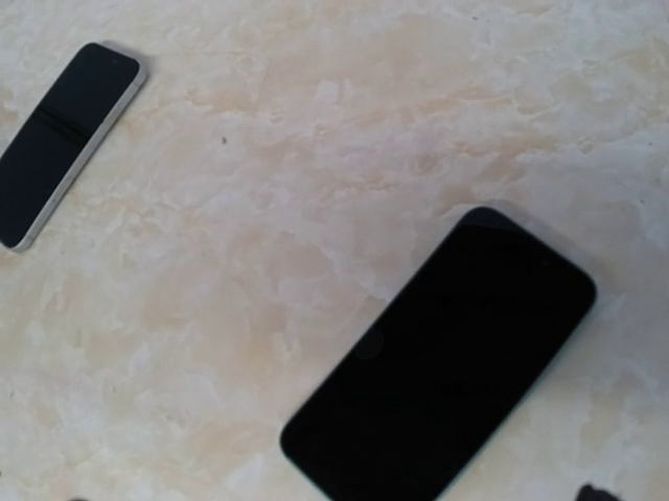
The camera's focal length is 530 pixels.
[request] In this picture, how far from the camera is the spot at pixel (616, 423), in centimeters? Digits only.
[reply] 20.4
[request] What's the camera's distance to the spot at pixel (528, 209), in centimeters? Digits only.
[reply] 24.4
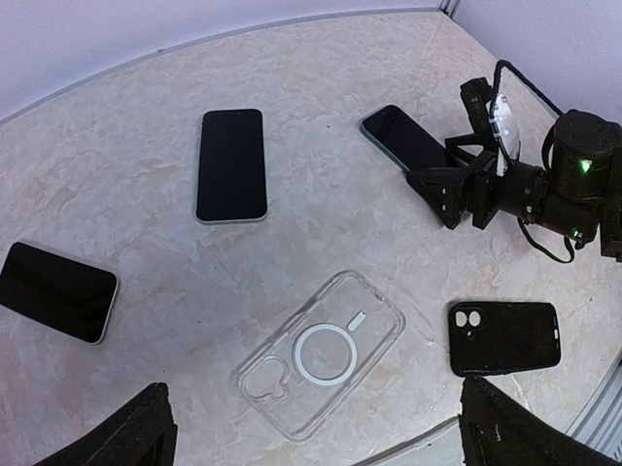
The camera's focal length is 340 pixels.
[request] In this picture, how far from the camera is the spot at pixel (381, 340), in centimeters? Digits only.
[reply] 29.9
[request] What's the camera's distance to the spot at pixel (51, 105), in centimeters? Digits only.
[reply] 36.4
